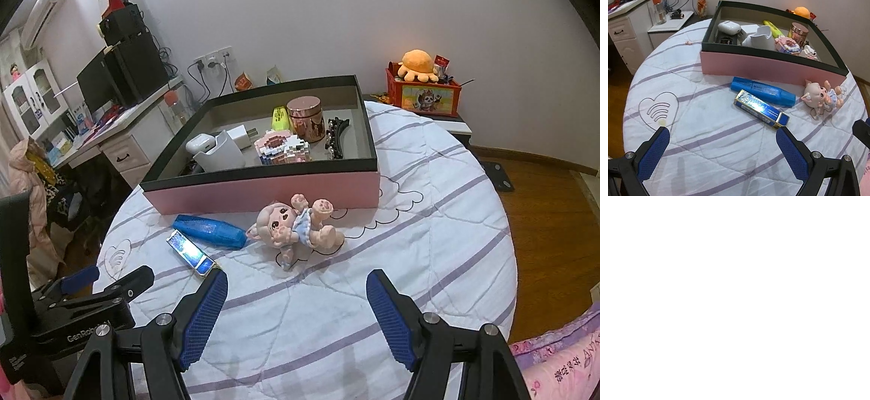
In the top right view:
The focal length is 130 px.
> Is the shiny blue-and-gold box at (761,109) small enough across to fit a 1 cm opening?
No.
> So which is further, the small pink doll at (822,97) or the desk at (620,22)? Reply in plain English.
The farther one is the desk.
> Which is nearest the camera out of the earbud case at (729,28) and the shiny blue-and-gold box at (761,109)? Reply in plain English.
The shiny blue-and-gold box is closest.
